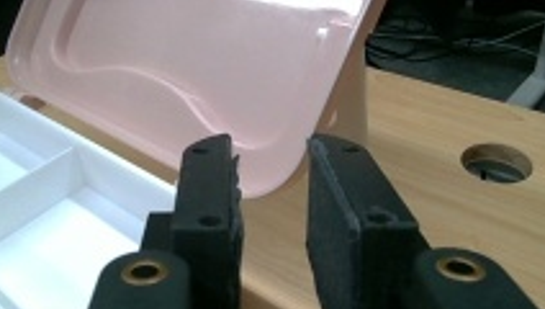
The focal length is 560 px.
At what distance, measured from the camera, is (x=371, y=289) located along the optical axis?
3.04 inches

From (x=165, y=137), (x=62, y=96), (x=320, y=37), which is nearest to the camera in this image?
(x=320, y=37)

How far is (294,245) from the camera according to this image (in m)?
0.378

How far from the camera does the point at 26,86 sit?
345 millimetres

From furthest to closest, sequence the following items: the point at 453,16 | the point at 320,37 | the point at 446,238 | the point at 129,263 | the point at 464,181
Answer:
the point at 453,16 → the point at 464,181 → the point at 446,238 → the point at 320,37 → the point at 129,263

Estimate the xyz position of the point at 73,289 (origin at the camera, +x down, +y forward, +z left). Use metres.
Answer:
(0.055, 0.223, 0.081)

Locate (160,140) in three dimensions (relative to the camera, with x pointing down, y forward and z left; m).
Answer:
(-0.007, 0.276, 0.056)

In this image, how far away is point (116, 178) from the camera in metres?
0.254

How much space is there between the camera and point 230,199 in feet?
0.271

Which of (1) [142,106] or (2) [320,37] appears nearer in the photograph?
(2) [320,37]

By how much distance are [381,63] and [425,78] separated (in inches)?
6.59

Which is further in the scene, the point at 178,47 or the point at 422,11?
the point at 422,11

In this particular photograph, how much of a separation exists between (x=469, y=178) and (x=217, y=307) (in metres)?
0.379

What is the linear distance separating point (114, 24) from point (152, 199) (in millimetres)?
129

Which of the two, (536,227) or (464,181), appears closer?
(536,227)

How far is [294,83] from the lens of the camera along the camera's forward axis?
24.9cm

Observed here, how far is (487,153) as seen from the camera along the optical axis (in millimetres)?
453

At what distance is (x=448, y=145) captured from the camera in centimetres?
45.7

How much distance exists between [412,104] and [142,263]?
0.465 meters

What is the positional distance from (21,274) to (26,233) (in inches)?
0.98

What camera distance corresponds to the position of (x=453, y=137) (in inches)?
18.31

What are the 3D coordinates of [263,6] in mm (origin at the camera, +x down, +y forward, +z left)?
(-71, 267, 5)

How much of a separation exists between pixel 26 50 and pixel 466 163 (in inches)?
12.96
